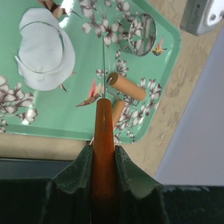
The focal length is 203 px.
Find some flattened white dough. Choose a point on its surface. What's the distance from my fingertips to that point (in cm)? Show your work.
Where the fingertips would meet: pixel (104, 150), depth ≈ 14.8 cm
Flattened white dough: pixel (45, 51), depth ≈ 32.2 cm
Ahead = object depth − fingertip depth = 32.2 − 14.8 = 17.4 cm
Right of the fingertips ≈ -9.6 cm
Down from the fingertips ≈ -12.7 cm
Distance = √(ahead² + right² + down²) = √(17.4² + (-9.6)² + (-12.7)²) = 23.6 cm
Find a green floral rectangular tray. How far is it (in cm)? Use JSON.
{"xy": [55, 112], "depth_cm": 38.1}
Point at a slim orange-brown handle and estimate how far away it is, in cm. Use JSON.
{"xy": [103, 121], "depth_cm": 15.3}
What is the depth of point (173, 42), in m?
0.52
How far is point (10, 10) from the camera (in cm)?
27.8
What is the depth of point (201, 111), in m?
0.67
